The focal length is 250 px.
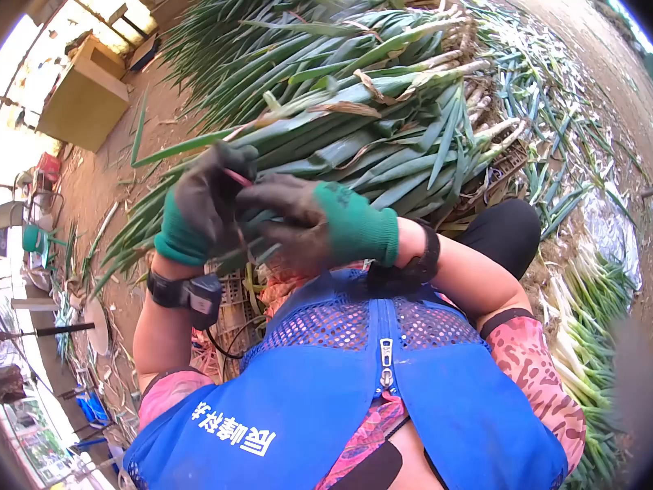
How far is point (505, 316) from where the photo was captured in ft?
0.743

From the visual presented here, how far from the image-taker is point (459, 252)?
255 millimetres

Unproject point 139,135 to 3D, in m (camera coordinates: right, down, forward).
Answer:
(-0.314, -0.186, 0.305)

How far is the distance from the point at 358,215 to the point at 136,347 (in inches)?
12.78

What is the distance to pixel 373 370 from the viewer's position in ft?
0.569

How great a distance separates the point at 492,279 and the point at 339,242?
18.6 cm

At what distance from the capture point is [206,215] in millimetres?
245

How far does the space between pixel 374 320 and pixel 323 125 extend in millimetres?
273

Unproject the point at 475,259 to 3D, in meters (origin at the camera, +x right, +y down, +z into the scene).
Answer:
(0.172, 0.016, 0.253)

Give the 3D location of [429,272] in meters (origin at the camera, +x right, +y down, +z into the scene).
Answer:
(0.110, 0.029, 0.252)

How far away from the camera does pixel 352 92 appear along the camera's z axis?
33.9 cm

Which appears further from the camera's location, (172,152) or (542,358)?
(172,152)

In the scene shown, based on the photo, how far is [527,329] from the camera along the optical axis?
19.7 centimetres

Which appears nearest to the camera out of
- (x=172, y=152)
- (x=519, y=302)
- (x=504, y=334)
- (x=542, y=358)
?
(x=542, y=358)

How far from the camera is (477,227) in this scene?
469mm

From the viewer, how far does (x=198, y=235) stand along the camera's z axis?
243 mm

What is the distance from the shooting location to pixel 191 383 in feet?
0.682

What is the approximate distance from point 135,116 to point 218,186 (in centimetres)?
156.8

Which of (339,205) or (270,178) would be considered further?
(270,178)

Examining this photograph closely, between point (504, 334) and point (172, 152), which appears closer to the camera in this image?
point (504, 334)

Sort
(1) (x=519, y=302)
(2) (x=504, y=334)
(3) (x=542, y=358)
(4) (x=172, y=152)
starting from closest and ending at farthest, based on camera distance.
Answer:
(3) (x=542, y=358) < (2) (x=504, y=334) < (1) (x=519, y=302) < (4) (x=172, y=152)

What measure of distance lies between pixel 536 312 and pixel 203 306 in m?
0.881

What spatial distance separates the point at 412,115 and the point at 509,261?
0.333 metres
